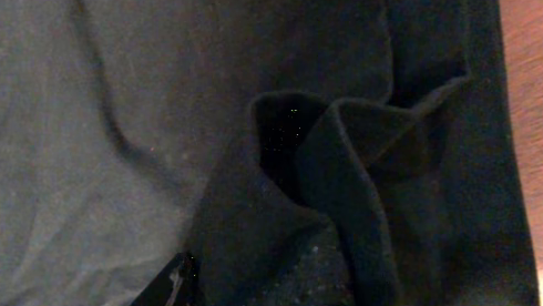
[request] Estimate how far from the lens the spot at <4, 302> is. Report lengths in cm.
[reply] 14.9cm
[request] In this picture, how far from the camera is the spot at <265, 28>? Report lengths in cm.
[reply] 10.6cm
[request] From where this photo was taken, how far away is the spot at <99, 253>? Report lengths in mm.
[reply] 137mm
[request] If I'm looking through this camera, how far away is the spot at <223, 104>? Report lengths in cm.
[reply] 11.5cm
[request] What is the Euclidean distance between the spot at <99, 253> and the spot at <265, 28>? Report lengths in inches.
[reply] 4.2in
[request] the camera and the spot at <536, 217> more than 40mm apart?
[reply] yes
